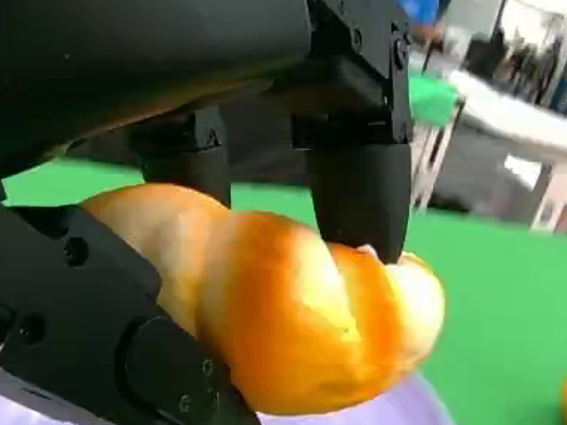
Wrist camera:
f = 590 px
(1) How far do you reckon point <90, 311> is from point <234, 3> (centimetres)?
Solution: My estimate is 4.9 cm.
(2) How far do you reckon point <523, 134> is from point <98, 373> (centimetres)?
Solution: My estimate is 122.1 cm.
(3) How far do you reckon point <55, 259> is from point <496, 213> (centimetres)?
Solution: My estimate is 254.5 cm.
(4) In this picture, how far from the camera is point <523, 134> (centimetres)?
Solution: Somewhere near 117.9 cm.
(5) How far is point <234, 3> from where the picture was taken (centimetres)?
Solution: Somewhere near 7.7 cm.
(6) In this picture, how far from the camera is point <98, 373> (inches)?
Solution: Roughly 3.5 in from the viewpoint.
